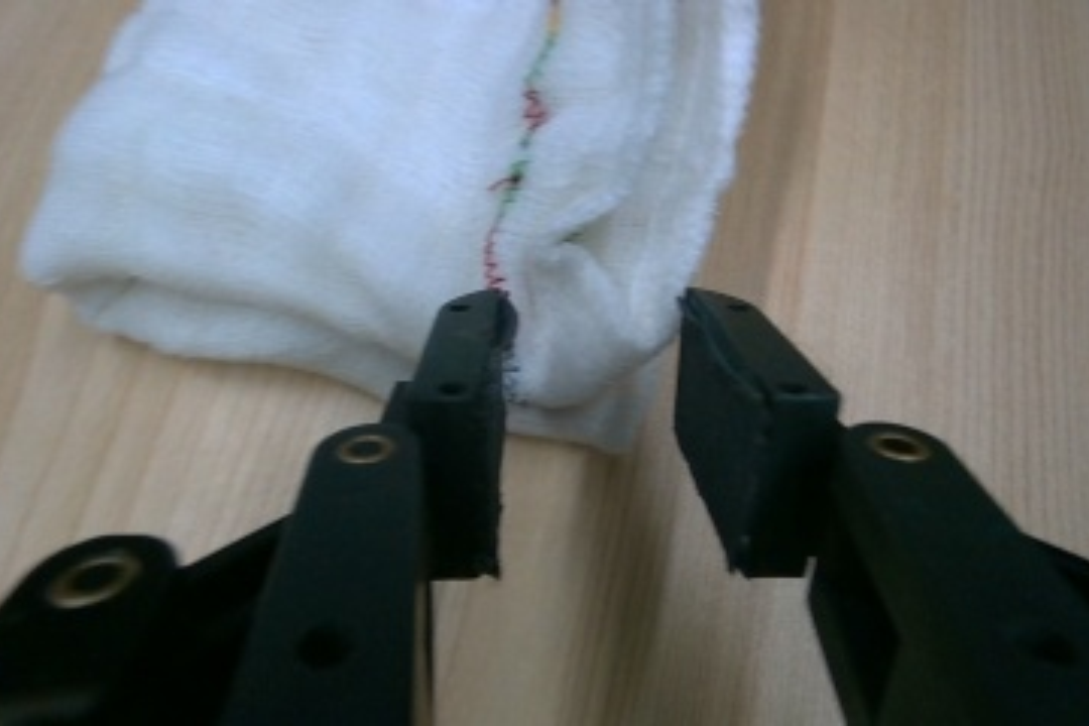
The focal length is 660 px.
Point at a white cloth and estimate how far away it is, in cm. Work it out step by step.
Position in the image: (349, 158)
Opposite edges: (93, 94), (710, 232)
Span in pixels = sqrt((710 - 93)^2 + (232 - 94)^2) = 632 px
True span ≈ 10.6 cm
Distance from the camera = focal length * true span / span in pixels = 660 * 10.6 / 632 = 11.1 cm
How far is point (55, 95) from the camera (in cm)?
17.5
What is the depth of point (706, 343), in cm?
8.9
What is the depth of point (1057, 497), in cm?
12.2
